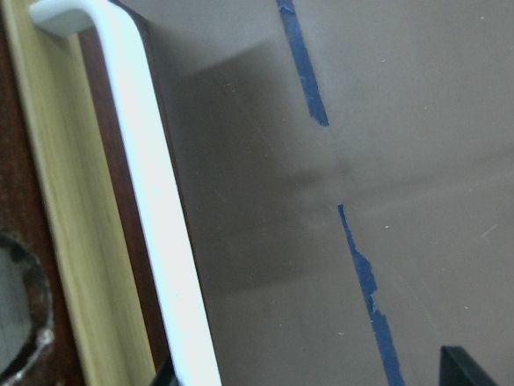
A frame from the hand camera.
**Question:** Self-check: in my camera frame, up or down to aim at the white handle at pixel (x=61, y=18)?
**Answer:** Direction: up.

**Question:** How far ahead, along the approach direction, is the white handle at pixel (x=61, y=18) from the gripper fingers? Answer in centimetres.
**Answer:** Looks like 0.6 cm.

**Question:** how far left-right is the white handle at pixel (x=61, y=18) relative to the hand
Answer in centimetres.
**Answer:** 9.4 cm left.

